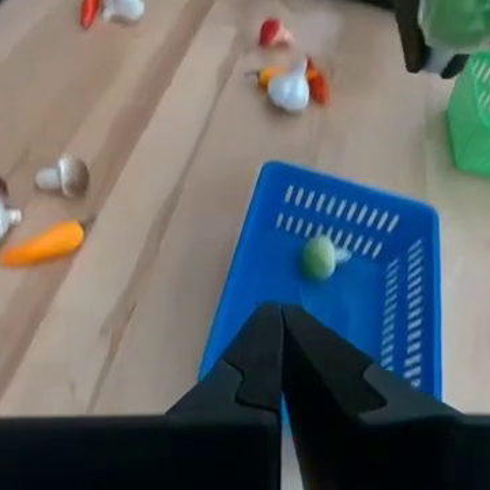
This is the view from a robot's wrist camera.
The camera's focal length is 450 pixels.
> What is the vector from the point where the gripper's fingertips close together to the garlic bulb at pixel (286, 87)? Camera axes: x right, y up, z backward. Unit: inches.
1.2, 6.1, -10.5
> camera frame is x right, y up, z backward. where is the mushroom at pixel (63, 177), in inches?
-4.5, 1.8, -11.4
